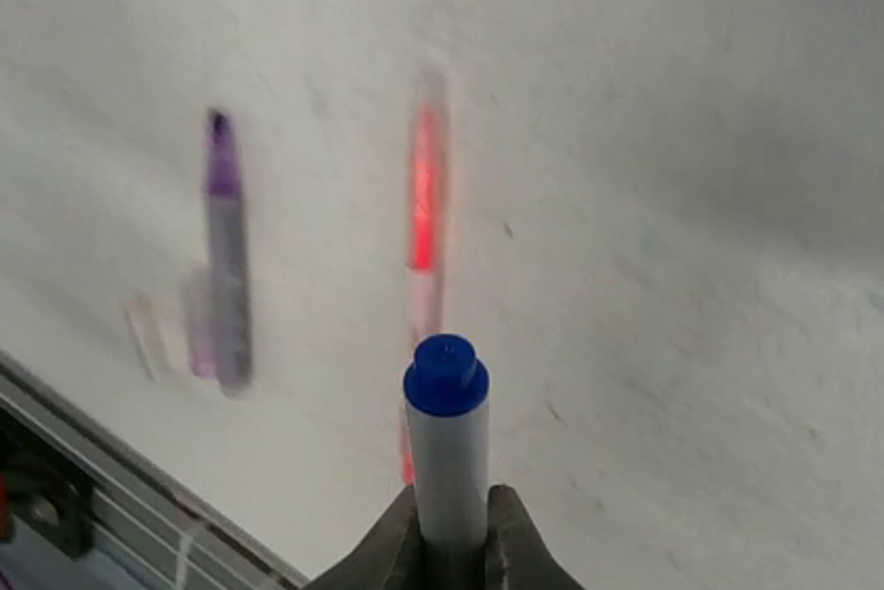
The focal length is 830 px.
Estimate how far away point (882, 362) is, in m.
0.198
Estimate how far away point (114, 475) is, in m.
0.410
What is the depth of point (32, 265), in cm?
35.3
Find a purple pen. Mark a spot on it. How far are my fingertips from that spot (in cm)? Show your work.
Where the fingertips would meet: at (461, 505), depth ≈ 14.9 cm
Purple pen: at (227, 242), depth ≈ 27.5 cm
Ahead = object depth - fingertip depth = 27.5 - 14.9 = 12.6 cm
Right of the fingertips ≈ -8.4 cm
Down from the fingertips ≈ -7.4 cm
Distance = √(ahead² + right² + down²) = √(12.6² + (-8.4)² + (-7.4)²) = 16.9 cm
